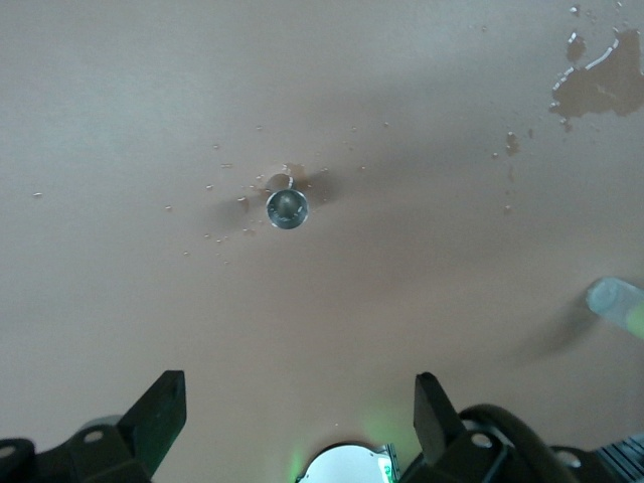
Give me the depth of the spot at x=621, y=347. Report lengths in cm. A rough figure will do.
77 cm.
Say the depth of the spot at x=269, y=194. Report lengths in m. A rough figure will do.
0.55 m.
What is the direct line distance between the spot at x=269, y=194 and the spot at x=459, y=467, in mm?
484 mm.
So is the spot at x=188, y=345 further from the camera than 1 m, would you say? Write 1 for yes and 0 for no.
0
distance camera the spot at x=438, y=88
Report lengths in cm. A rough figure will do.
54 cm.
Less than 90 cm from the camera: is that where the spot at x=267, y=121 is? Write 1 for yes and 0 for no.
1
